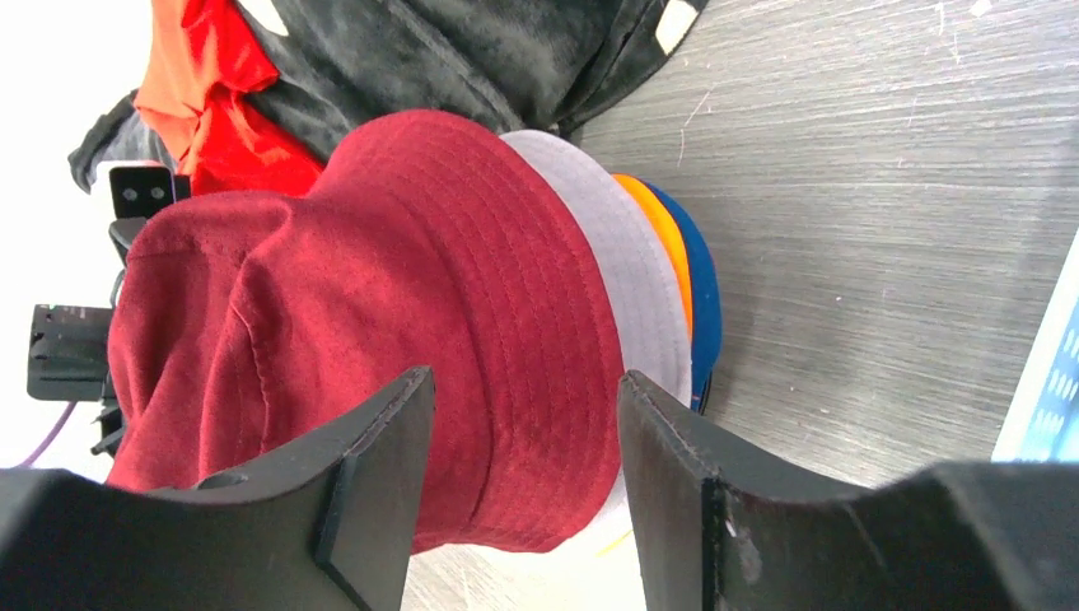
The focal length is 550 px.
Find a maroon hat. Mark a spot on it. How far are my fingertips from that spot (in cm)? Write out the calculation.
Where the fingertips would meet: at (521, 379), depth ≈ 14.9 cm
Maroon hat: at (421, 266), depth ≈ 20.2 cm
Ahead = object depth - fingertip depth = 20.2 - 14.9 = 5.3 cm
Right of the fingertips ≈ -3.8 cm
Down from the fingertips ≈ -3.5 cm
Distance = √(ahead² + right² + down²) = √(5.3² + (-3.8)² + (-3.5)²) = 7.4 cm
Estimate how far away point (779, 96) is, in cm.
35.4
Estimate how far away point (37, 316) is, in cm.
39.7
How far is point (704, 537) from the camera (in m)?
0.074
